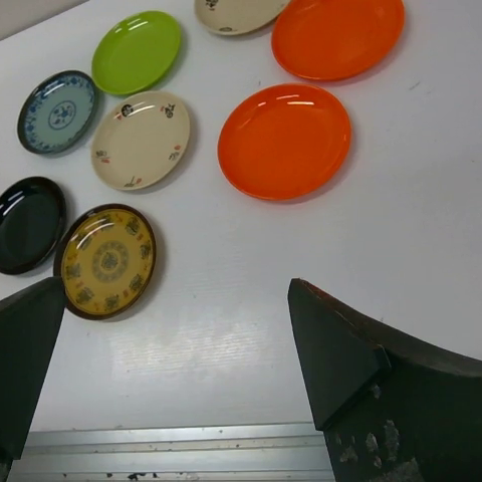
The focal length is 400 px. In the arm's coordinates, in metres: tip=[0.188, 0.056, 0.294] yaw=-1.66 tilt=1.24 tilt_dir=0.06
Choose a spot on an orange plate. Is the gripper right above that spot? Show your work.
Orange plate: at (284, 141)
Where the gripper would land: (296, 344)
Gap right in the picture: about 0.006 m (measured in the arm's xy plane; from this camera angle, the point appears left of the landing spot)
Gap up in the picture: about 0.231 m
Picture right, in the arm's axes = (cos(yaw), sin(yaw)) = (cos(-1.66), sin(-1.66)) = (-0.089, -0.996)
Picture up, in the arm's axes = (-sin(yaw), cos(yaw)) = (0.996, -0.089)
Move = gap right * picture right + gap up * picture up = 0.006 * (-0.089, -0.996) + 0.231 * (0.996, -0.089) = (0.230, -0.027) m
Target = tip + move = (0.188, 0.056) + (0.230, -0.027) = (0.418, 0.029) m
Distance to move = sqrt(0.230^2 + (-0.027)^2) = 0.232 m
Lined up (within 0.02 m)? 0.232 >= 0.02, so no
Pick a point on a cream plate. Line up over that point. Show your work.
Cream plate: at (142, 140)
Where the gripper would land: (296, 344)
Gap right in the picture: about -0.187 m
Gap up in the picture: about 0.278 m
Picture right, in the arm's axes = (cos(yaw), sin(yaw)) = (cos(-1.66), sin(-1.66)) = (-0.089, -0.996)
Picture up, in the arm's axes = (-sin(yaw), cos(yaw)) = (0.996, -0.089)
Move = gap right * picture right + gap up * picture up = -0.187 * (-0.089, -0.996) + 0.278 * (0.996, -0.089) = (0.294, 0.162) m
Target = tip + move = (0.188, 0.056) + (0.294, 0.162) = (0.482, 0.218) m
Distance to move = sqrt(0.294^2 + 0.162^2) = 0.336 m
Lined up before moving (within 0.02 m)? 0.336 >= 0.02, so no
